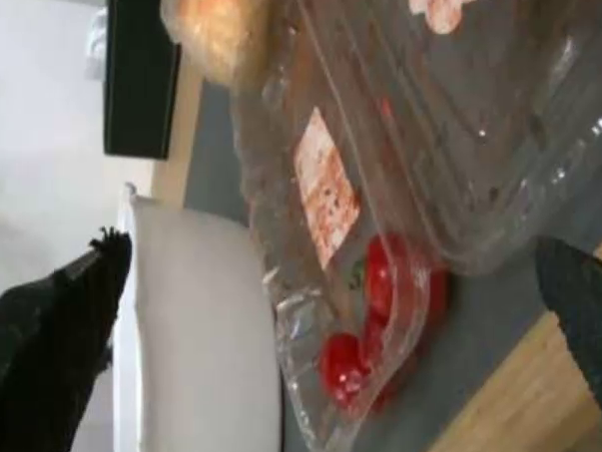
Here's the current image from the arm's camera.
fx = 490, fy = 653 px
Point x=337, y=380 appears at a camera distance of 20.3 centimetres.
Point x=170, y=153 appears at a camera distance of 71.7 centimetres.
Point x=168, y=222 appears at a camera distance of 32.0 centimetres.
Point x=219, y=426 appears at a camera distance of 27.5 centimetres.
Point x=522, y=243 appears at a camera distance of 14.3 centimetres.
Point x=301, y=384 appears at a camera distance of 22.4 centimetres.
